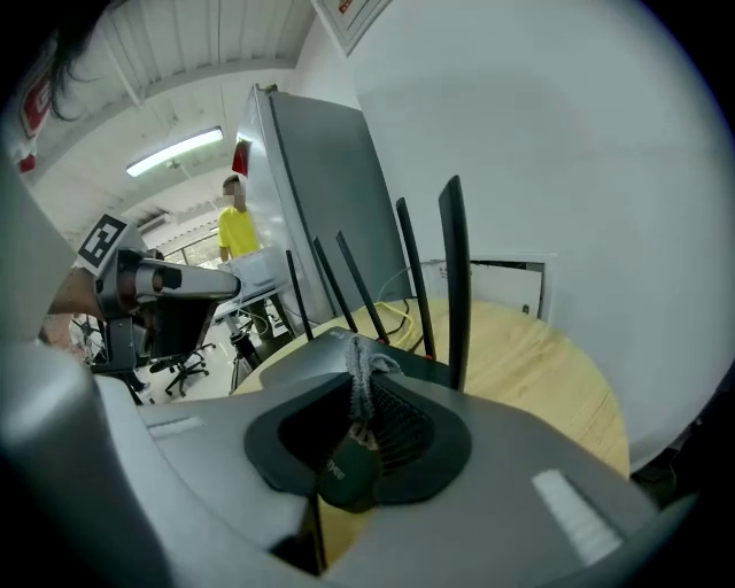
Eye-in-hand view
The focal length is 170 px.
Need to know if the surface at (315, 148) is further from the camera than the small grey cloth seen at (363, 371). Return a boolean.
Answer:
true
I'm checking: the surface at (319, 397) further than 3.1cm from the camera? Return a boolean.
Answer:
true
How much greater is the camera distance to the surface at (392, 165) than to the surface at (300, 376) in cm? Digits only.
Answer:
22.4
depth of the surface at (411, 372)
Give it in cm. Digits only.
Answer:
18.0
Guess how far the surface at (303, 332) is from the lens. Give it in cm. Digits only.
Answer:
73.3
